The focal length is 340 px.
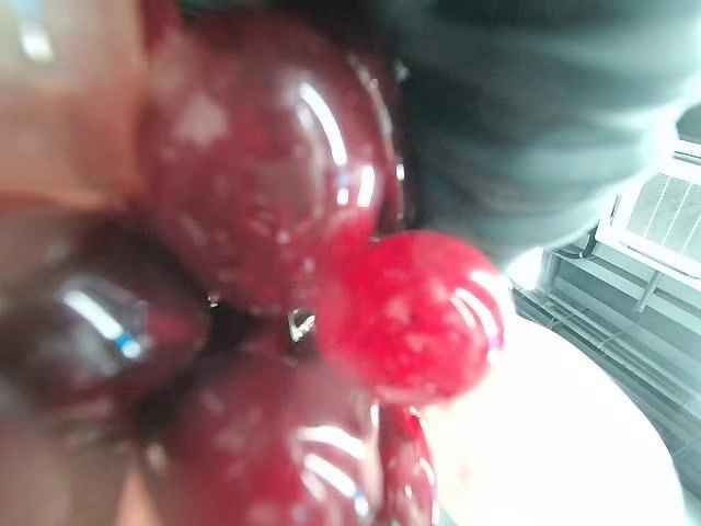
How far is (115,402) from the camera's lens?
65 millimetres

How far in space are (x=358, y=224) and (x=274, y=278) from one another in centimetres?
1.9

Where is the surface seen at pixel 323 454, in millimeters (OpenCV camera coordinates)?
(-7, 33, 66)

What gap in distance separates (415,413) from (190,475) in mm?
53

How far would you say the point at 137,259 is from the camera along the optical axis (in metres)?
0.063

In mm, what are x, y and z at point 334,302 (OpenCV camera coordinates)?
(-5, 4, 67)

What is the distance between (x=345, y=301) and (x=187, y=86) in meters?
0.044

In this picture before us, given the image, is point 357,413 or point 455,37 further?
point 357,413

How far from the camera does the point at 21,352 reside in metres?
0.056

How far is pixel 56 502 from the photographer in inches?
2.25

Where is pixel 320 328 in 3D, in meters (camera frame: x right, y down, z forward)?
(-0.008, 0.009, 0.070)

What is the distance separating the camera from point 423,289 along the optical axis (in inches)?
2.41

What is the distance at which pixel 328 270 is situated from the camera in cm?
6.6

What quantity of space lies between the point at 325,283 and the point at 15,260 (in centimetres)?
5.0

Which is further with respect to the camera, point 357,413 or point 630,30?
point 357,413

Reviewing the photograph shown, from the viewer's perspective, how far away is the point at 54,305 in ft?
0.185

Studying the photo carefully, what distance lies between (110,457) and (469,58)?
9.2 centimetres

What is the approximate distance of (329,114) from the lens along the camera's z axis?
5.5 centimetres

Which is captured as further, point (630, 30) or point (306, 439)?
point (306, 439)

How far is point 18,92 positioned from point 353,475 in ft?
0.287

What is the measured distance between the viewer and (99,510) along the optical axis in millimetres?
61
